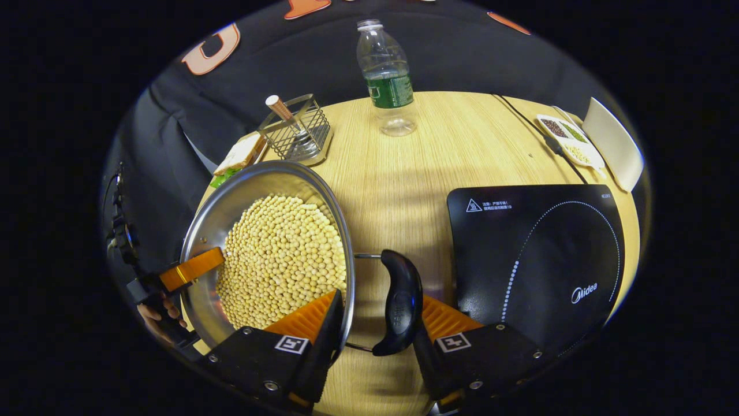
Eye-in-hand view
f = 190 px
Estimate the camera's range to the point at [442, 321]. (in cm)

8.2

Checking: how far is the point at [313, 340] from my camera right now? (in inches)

2.7

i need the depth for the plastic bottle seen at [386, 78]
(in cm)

17.3

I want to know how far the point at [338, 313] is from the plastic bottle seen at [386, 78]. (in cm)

27.9

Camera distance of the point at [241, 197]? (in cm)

18.9

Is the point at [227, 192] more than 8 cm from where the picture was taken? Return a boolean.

true

